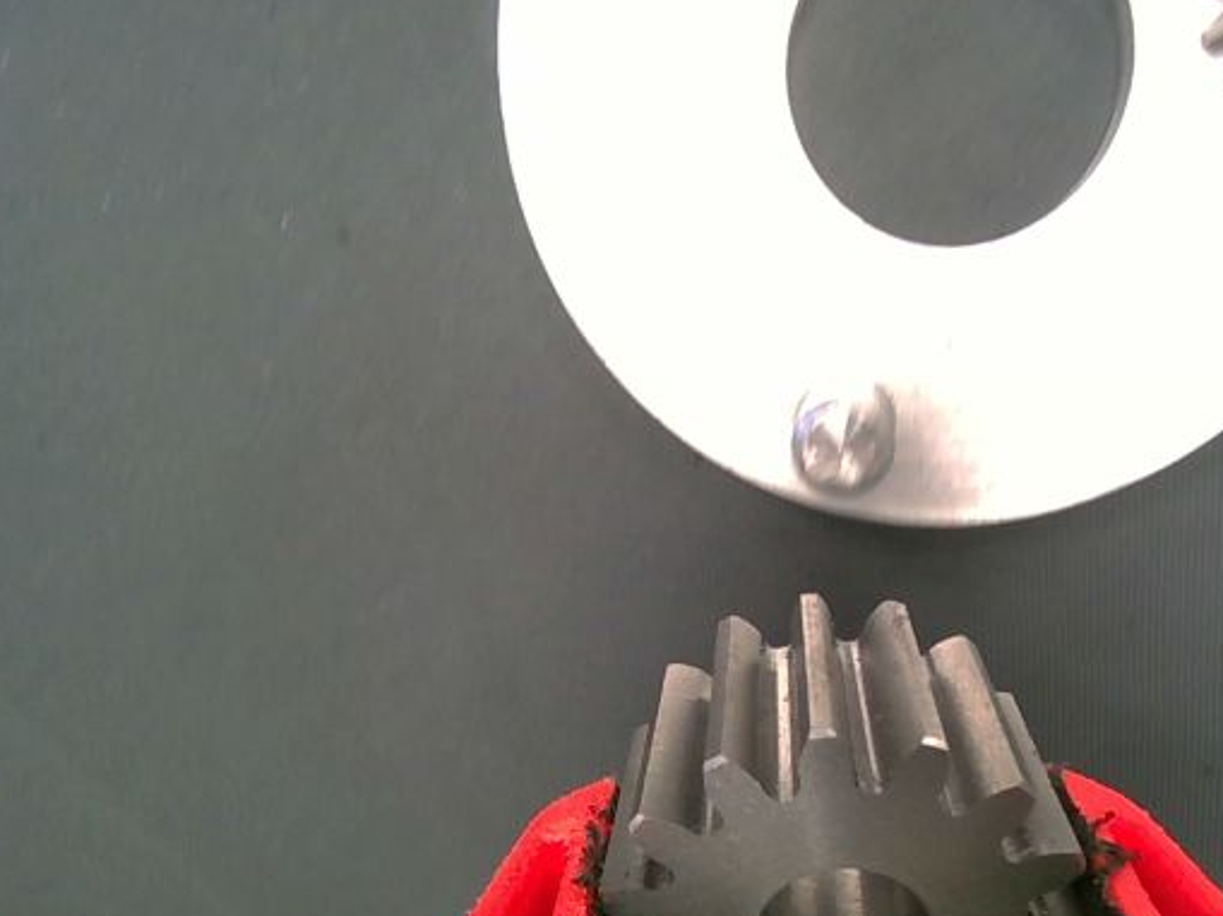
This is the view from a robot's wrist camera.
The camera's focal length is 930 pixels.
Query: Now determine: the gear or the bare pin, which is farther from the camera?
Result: The bare pin.
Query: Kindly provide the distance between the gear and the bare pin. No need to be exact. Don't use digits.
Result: Eight centimetres.
